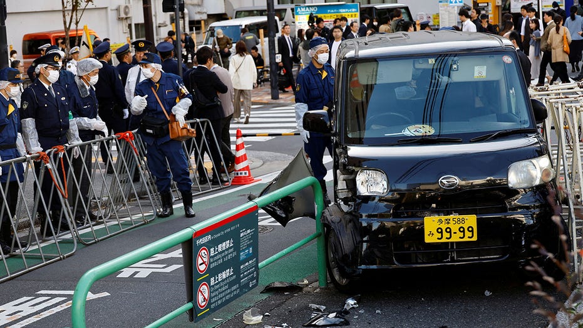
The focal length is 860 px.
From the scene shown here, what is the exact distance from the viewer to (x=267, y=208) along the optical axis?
21.9 ft

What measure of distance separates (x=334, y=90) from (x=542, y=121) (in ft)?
5.87

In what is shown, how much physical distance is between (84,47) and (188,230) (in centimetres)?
1075

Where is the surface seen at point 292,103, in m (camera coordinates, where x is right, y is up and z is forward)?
(0.03, 1.65, 23.53)

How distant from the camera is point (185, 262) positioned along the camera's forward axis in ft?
16.3

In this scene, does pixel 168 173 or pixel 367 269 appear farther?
pixel 168 173

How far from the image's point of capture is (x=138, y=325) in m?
6.07

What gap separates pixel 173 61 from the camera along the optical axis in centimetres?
1365

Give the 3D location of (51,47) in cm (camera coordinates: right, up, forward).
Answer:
(-299, 145, 1073)

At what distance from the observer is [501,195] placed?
598 centimetres

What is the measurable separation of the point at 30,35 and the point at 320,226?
27692mm

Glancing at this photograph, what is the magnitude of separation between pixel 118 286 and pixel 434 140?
2.86 meters

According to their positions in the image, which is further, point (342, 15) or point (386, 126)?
point (342, 15)

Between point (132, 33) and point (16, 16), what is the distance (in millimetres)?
6043

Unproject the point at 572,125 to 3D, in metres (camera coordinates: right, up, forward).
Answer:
(2.31, 0.31, 7.07)

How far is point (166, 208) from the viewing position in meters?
10.1

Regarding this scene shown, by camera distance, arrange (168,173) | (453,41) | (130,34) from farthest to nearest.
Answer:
(130,34), (168,173), (453,41)

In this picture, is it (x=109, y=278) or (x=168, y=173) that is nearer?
(x=109, y=278)

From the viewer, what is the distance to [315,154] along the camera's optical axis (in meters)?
9.96

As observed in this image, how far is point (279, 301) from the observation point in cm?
645

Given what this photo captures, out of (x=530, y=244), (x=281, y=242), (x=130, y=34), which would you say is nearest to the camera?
(x=530, y=244)

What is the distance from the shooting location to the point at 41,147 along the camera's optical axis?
9250 mm

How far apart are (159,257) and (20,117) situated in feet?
8.01
